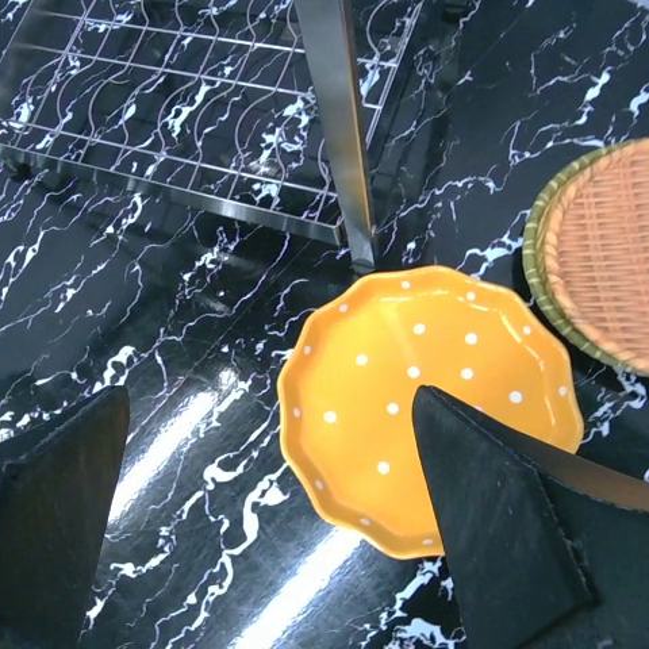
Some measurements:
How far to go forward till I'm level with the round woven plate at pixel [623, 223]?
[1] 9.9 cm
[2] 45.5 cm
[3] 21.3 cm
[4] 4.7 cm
3

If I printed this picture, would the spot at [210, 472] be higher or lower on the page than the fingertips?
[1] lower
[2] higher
1

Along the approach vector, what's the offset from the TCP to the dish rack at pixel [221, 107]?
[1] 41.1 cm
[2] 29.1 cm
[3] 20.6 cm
1

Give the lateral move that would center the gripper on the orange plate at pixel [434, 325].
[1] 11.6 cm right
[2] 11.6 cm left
1

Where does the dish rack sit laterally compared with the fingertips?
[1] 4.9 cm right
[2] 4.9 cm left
2

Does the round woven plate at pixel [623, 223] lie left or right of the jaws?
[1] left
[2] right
2

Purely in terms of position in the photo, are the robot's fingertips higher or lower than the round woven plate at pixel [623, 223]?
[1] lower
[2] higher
1

